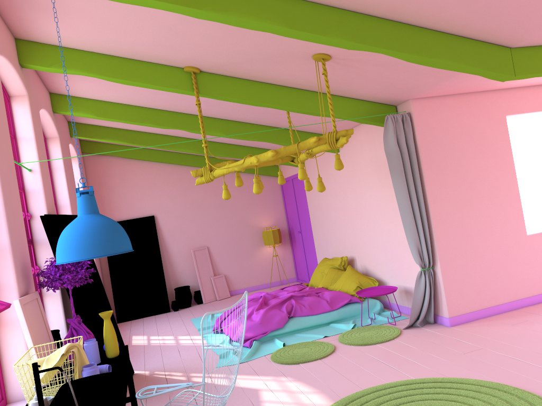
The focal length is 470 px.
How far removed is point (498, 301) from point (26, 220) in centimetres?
586

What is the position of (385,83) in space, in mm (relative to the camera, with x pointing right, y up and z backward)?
(1339, 1464, -5509)

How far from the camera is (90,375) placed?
3.07 metres

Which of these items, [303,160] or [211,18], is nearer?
[211,18]

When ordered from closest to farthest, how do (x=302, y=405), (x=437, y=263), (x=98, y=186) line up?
(x=302, y=405)
(x=437, y=263)
(x=98, y=186)

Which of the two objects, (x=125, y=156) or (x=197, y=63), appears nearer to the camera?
(x=197, y=63)

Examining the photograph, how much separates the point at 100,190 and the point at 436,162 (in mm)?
7543

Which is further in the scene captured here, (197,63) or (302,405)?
(197,63)

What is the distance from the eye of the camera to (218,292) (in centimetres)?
1096

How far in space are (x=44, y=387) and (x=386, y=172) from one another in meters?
5.08

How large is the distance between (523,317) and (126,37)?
5629 millimetres

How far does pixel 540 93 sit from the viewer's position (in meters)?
6.53

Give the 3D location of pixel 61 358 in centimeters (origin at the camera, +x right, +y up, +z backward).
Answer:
(-139, -100, -313)

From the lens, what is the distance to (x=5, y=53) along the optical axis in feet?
14.8

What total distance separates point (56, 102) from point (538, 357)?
22.9 feet

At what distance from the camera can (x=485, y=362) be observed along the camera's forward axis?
4.60 metres

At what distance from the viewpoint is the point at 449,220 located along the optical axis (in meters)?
6.01

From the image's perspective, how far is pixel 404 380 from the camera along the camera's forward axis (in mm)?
4351

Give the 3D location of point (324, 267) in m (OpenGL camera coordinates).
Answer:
(0.97, -1.08, -8.52)

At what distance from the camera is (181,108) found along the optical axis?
7269 millimetres

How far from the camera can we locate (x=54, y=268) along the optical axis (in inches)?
148

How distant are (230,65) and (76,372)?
11.8ft

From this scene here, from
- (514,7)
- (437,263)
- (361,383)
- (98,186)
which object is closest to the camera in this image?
(514,7)
